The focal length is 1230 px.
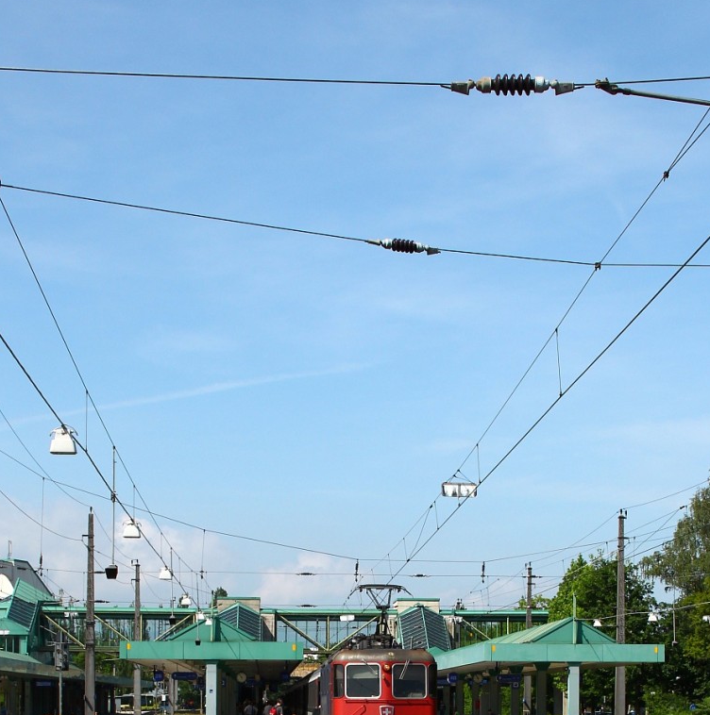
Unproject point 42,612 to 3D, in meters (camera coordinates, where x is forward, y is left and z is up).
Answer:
(73.58, 18.78, -15.33)

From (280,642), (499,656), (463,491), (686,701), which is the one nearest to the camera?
(463,491)

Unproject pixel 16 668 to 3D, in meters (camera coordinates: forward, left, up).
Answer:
(51.02, 14.11, -12.97)

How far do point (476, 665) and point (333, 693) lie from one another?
63.1 feet

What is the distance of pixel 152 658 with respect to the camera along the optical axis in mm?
47187

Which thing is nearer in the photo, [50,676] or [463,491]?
[463,491]

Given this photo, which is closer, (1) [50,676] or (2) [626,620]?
(1) [50,676]

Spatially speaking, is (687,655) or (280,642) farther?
(687,655)

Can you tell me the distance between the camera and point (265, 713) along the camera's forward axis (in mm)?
77071

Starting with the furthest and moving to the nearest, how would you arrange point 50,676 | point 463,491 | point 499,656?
point 50,676
point 499,656
point 463,491

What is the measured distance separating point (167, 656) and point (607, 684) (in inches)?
1547

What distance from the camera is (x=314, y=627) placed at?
7422cm

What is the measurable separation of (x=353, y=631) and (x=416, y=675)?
1917 inches

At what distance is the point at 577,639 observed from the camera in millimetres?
40534

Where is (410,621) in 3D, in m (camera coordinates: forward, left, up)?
(64.05, -2.89, -13.79)

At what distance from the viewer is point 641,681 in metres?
77.9

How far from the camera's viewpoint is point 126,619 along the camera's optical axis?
258 feet

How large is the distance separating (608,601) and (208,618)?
120 feet

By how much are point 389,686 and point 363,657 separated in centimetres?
86

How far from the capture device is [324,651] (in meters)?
60.6

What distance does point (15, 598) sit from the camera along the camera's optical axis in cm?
6939

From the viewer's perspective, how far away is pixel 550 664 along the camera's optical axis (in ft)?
139

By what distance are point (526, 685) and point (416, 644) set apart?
597 inches
